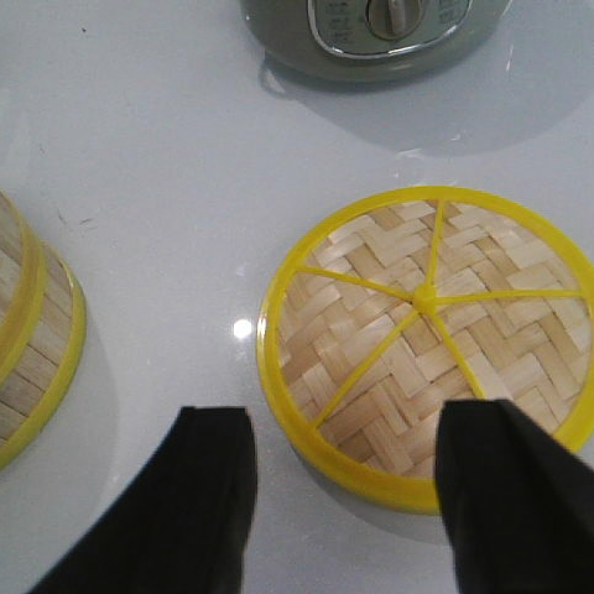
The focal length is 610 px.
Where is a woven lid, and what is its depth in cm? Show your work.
Position in the image: (425, 297)
Edges: (274, 411), (593, 269)
Size in pixels = sqrt((593 - 274)^2 + (411 - 269)^2) = 349 px
Actual size ≈ 21.9 cm
Distance from the camera = focal length * actual size / size in pixels = 610 * 21.9 / 349 = 38.3 cm
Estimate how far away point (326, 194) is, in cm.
48.0
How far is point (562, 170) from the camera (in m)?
0.458
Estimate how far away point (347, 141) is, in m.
0.507
